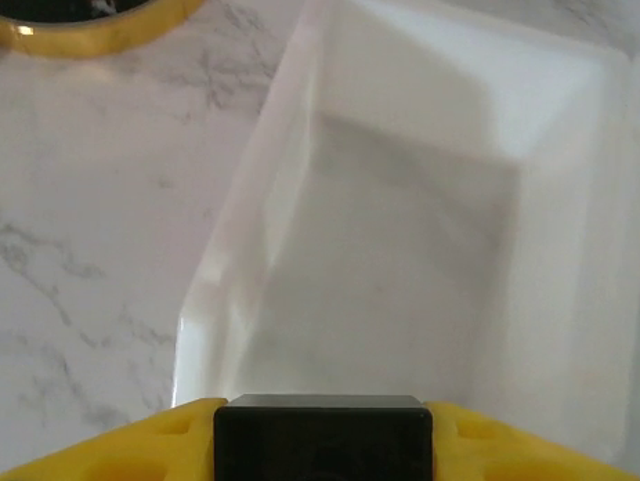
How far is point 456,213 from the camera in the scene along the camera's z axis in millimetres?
258

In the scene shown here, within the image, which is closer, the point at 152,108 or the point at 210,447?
the point at 210,447

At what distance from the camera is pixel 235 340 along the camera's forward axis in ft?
0.682

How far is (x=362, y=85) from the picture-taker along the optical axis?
243 mm

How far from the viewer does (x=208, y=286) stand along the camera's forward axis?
0.525 feet

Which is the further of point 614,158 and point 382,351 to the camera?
point 382,351

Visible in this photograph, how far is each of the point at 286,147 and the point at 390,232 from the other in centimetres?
8.2

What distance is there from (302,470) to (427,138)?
0.214m

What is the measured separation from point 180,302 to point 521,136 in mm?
168

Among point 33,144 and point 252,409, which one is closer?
point 252,409

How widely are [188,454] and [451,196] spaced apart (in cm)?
21.2

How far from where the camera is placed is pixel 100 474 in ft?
0.231

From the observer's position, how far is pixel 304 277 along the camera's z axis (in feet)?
0.795

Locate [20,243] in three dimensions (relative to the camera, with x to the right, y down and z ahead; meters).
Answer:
(-0.135, 0.002, 0.242)

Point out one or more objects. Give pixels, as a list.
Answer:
- clear containers [249, 224]

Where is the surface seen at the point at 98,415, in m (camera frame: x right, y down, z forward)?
(-0.091, 0.072, 0.218)

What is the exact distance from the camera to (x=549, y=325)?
17.5 centimetres

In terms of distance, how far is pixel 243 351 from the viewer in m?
0.227
